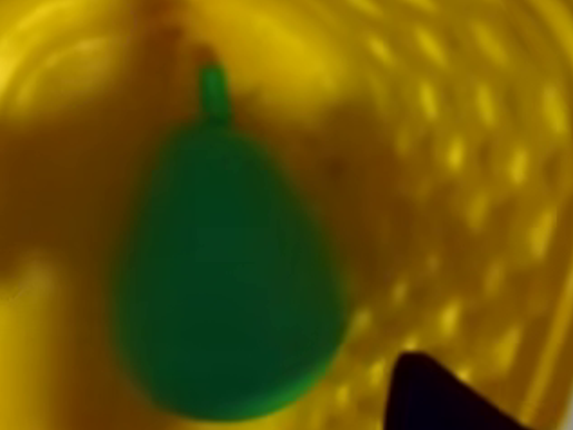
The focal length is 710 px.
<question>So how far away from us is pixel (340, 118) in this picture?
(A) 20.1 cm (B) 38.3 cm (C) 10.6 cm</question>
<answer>(A) 20.1 cm</answer>
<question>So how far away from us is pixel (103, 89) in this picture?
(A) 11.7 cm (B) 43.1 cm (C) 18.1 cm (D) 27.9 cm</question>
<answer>(C) 18.1 cm</answer>
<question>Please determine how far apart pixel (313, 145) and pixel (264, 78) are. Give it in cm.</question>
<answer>2.4 cm.</answer>
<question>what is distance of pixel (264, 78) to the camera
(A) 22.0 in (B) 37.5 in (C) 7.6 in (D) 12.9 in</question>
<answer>(C) 7.6 in</answer>
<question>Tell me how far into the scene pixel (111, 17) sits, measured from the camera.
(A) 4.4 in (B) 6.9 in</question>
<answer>(B) 6.9 in</answer>
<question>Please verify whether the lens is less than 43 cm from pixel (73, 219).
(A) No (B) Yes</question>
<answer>(B) Yes</answer>
